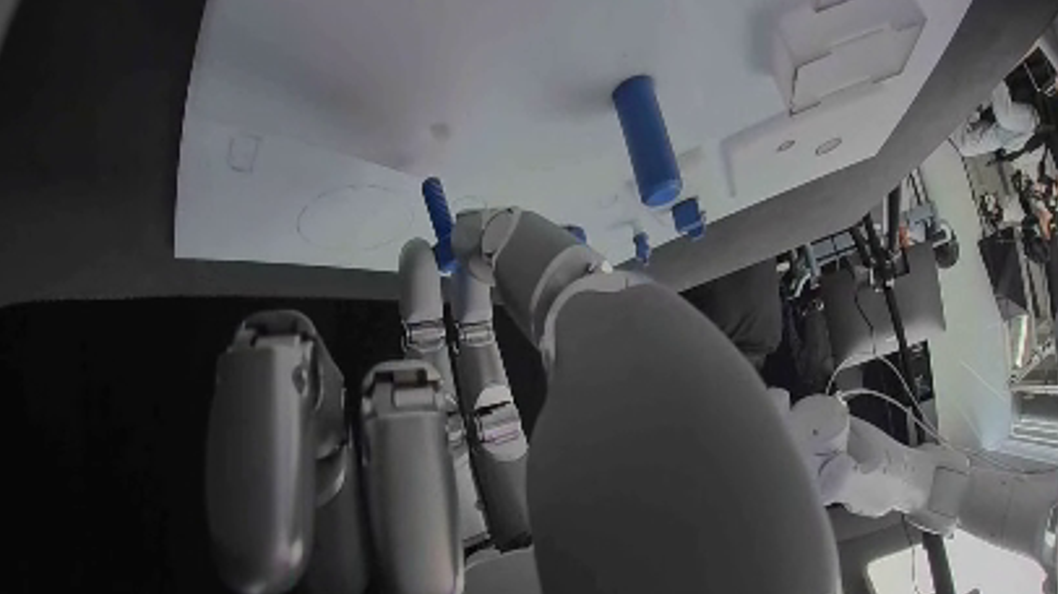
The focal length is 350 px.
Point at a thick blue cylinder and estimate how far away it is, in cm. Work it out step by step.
Pixel: (655, 170)
Endpoints: (628, 78), (666, 203)
Apparent size = sqrt((666 - 628)^2 + (203 - 78)^2) = 131 px
True size ≈ 4.0 cm
Depth = focal length * true size / apparent size = 350 * 4.0 / 131 = 10.7 cm
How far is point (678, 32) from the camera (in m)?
0.093
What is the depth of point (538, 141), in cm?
13.4
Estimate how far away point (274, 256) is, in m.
0.151
